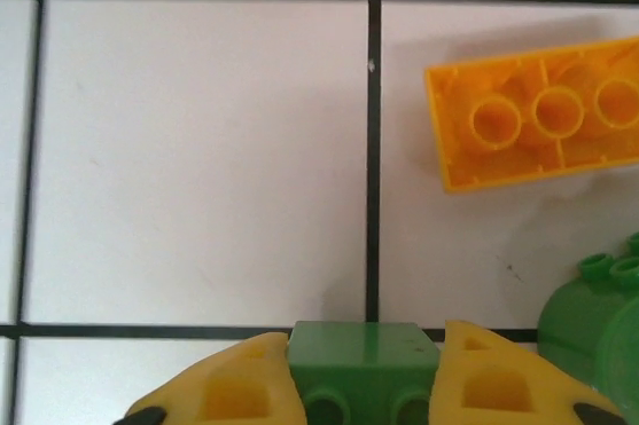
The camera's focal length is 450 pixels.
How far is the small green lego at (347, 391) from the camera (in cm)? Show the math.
Physical span ≈ 2.0 cm
Edges: (298, 391), (430, 391)
Span in the image = 430 - 298 = 132 px
Depth = focal length × physical span / span in the image = 450 × 2.0 / 132 = 6.8 cm
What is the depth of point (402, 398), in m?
0.066
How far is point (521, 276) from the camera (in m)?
0.129
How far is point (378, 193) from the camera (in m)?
0.131
